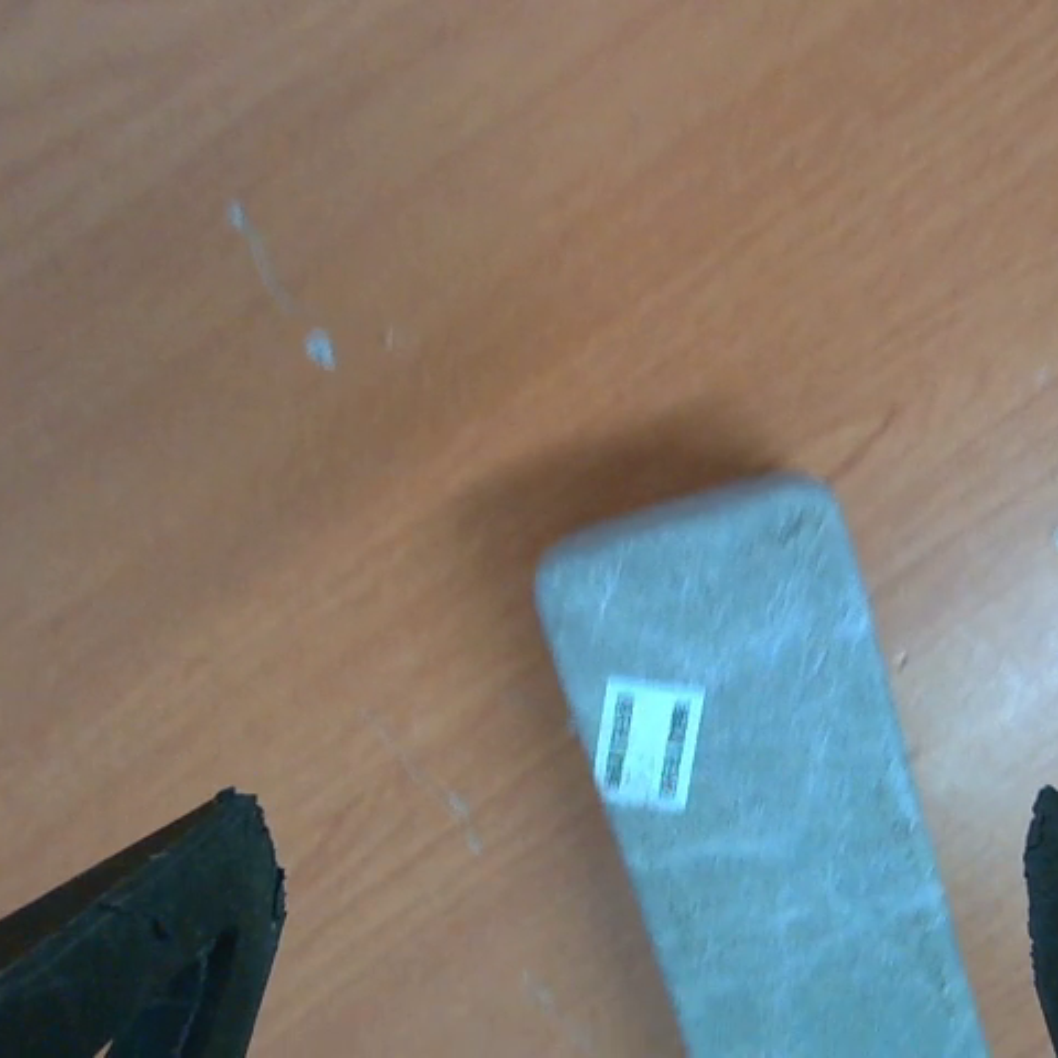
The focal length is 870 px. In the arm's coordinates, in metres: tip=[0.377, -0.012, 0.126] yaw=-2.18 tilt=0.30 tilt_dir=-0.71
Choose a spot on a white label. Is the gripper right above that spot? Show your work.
White label: at (649, 732)
Spot straight below the gripper: (634, 650)
Offset right in the picture ≈ 0.003 m
Offset up in the picture ≈ -0.017 m
Picture right, in the arm's axes = (cos(yaw), sin(yaw)) = (cos(-2.18), sin(-2.18)) = (-0.572, -0.820)
Picture up, in the arm's axes = (-sin(yaw), cos(yaw)) = (0.820, -0.572)
Move = offset right × picture right + offset up × picture up = 0.003 × (-0.572, -0.820) + (-0.017) × (0.820, -0.572) = (-0.016, 0.007) m
New position = tip + move = (0.377, -0.012) + (-0.016, 0.007) = (0.361, -0.005) m
Length of the move = √((-0.016)² + 0.007²) = 0.017 m
Lined up (within 0.02 m)? 0.017 < 0.02, so yes
